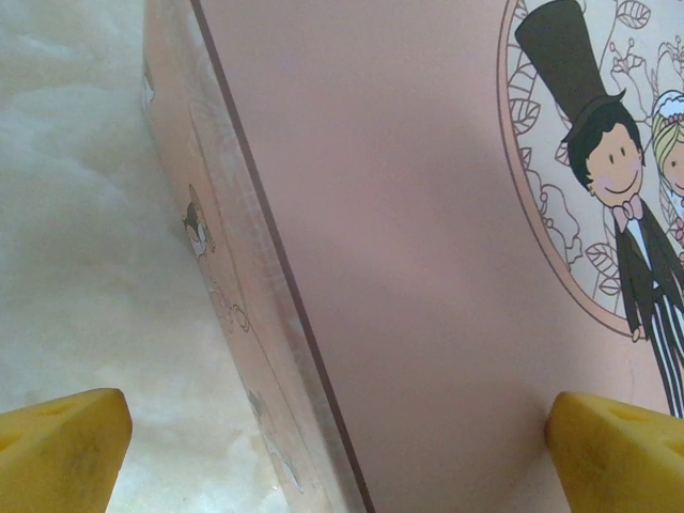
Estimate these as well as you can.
Input: So how far away from us is point (x=589, y=332) in this picture in millimetres? Roughly is fine.
Output: 103 millimetres
Input: Estimate the true distance between point (x=555, y=173) and point (x=326, y=88). Measure in millimetres. Roughly is fine.
Output: 62 millimetres
Input: Depth to point (x=555, y=173), please. Measure in millimetres. Roughly is fine.
Output: 103 millimetres
